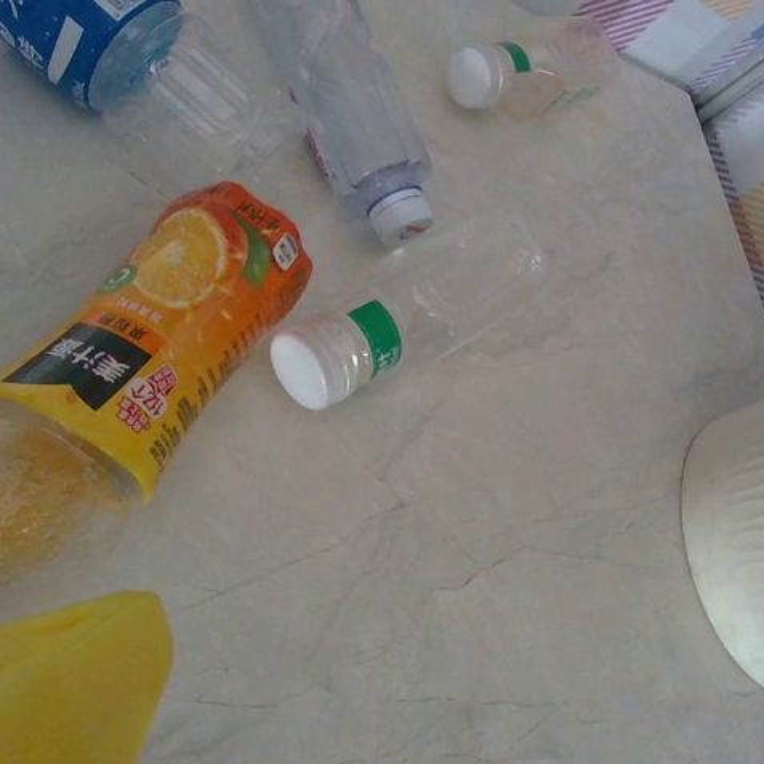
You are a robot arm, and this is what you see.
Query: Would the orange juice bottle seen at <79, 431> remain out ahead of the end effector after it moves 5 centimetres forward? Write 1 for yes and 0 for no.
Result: 1
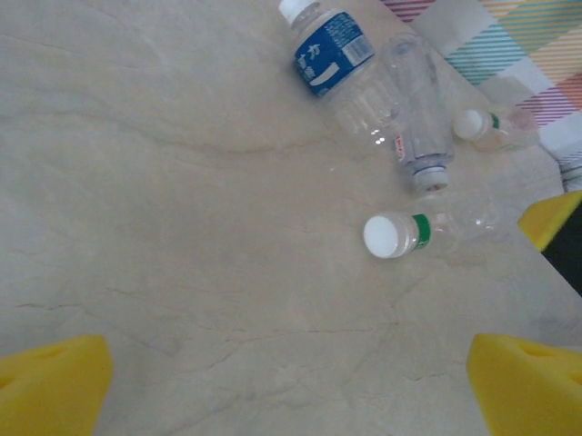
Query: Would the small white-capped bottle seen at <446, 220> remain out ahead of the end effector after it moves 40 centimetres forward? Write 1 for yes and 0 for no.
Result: 0
